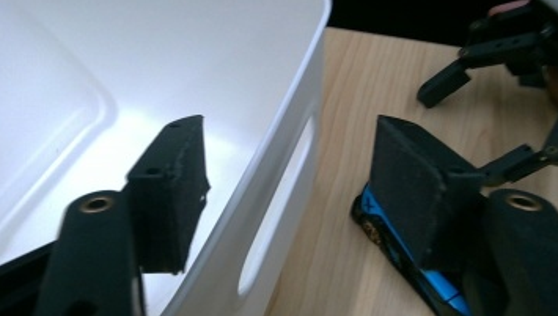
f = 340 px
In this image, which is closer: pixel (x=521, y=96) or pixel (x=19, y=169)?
Pixel (x=19, y=169).
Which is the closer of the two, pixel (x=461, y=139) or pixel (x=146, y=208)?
Pixel (x=146, y=208), I think.
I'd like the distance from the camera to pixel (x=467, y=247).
0.082 m or so.
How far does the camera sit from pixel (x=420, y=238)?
Depth: 0.084 m.
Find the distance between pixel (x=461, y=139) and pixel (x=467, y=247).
0.216 m
